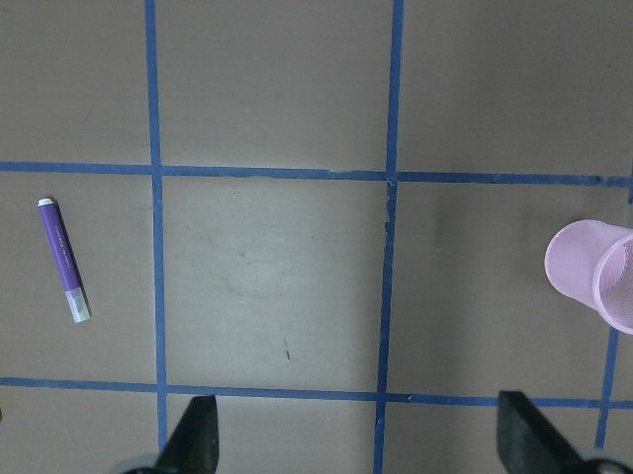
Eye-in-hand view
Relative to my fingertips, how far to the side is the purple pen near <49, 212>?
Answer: 293 millimetres to the left, approximately.
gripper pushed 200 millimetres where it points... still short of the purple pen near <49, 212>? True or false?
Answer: True.
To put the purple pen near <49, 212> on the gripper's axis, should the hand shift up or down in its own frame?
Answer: Move up.
